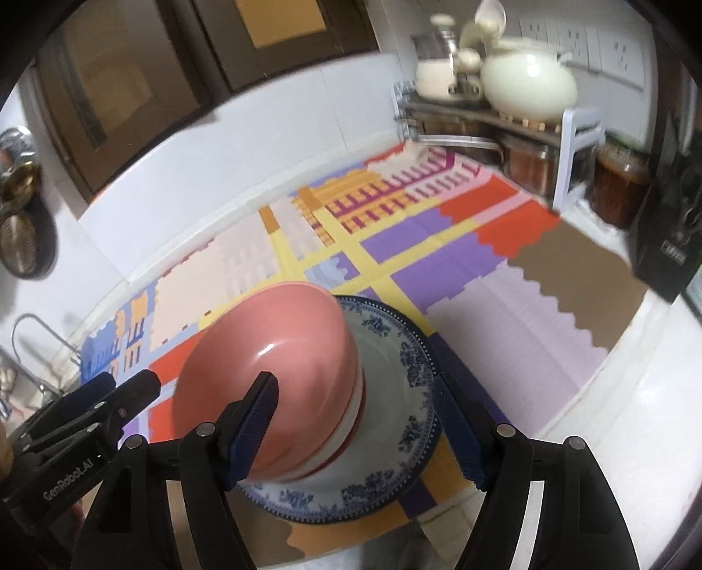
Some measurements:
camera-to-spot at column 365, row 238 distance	37 cm
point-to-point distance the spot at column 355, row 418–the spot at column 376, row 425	7 cm
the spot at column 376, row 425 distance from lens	20 cm
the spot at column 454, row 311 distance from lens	26 cm
